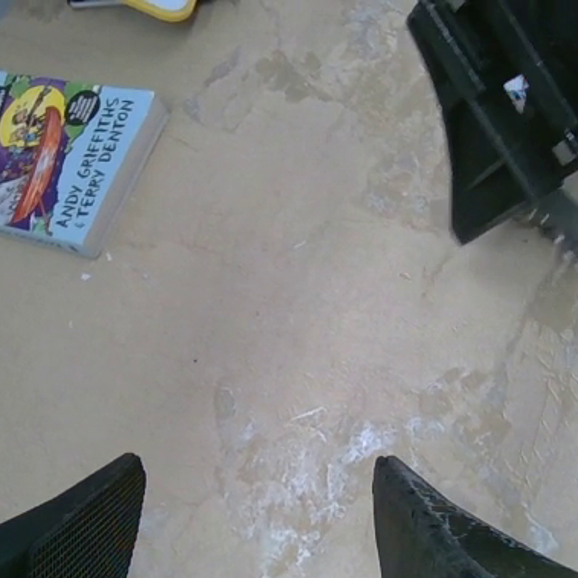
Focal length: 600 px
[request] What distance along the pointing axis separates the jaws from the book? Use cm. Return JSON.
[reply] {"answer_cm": 35.5}
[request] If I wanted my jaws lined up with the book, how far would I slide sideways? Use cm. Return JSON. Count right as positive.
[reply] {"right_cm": -18.9}
